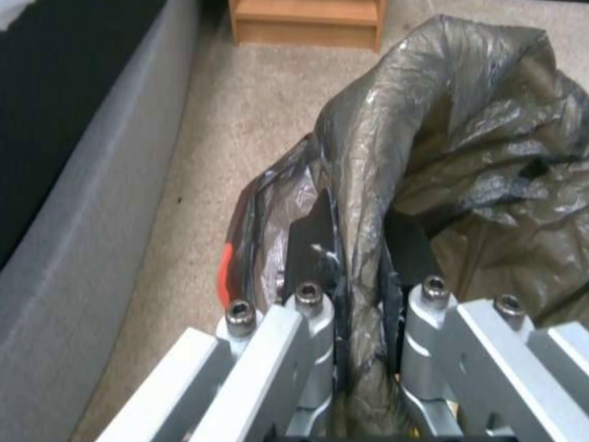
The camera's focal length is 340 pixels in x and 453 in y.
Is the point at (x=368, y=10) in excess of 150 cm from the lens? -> No
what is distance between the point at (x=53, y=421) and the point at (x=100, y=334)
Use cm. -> 9.2 cm
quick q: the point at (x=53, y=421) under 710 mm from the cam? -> Yes
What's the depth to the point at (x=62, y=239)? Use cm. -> 39.2 cm
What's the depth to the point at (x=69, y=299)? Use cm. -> 40.8 cm
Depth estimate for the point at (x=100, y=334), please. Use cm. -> 47.4 cm
